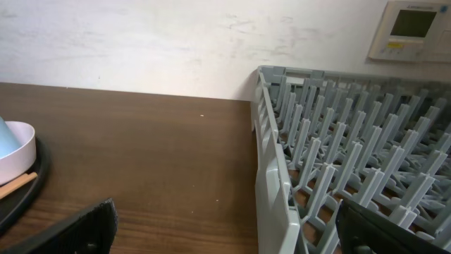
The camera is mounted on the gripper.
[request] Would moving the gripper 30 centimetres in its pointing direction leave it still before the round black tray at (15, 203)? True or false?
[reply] False.
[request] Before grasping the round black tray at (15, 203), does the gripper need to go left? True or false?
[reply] True.
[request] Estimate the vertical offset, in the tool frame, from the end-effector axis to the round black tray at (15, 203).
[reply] 13.4 centimetres down.
